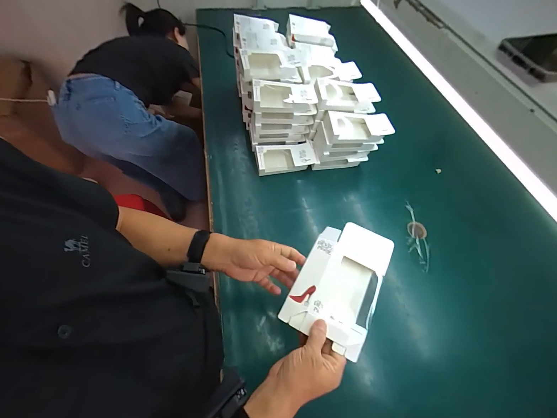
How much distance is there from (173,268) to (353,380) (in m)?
0.46

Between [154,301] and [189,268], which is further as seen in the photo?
[189,268]

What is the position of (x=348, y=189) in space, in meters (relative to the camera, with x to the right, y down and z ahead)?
(0.232, -0.064, 0.782)

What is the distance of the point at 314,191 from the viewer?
2.593 ft

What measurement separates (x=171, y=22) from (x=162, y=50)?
270 millimetres

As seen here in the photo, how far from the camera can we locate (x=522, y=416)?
53.5 cm

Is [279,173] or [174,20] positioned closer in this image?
[279,173]

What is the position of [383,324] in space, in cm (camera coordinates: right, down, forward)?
(25.4, 27.9, 57.6)

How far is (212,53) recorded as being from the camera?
1272 millimetres

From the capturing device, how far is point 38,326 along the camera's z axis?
173 millimetres

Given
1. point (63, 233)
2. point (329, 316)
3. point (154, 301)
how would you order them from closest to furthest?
point (63, 233) → point (154, 301) → point (329, 316)

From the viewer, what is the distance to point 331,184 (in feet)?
2.62

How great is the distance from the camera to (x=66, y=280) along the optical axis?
0.671 ft

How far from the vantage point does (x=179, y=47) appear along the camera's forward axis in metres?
1.03

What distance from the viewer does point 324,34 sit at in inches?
34.03

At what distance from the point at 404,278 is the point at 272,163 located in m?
0.52

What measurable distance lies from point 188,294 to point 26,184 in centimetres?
27.2

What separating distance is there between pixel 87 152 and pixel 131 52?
1.320ft

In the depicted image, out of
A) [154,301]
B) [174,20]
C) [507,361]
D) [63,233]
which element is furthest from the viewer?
[174,20]

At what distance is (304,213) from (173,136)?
747 mm

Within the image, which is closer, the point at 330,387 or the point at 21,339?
the point at 21,339

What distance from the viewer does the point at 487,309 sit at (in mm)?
639

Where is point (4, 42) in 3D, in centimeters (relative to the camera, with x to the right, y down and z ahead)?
(-161.2, -97.9, 141.0)
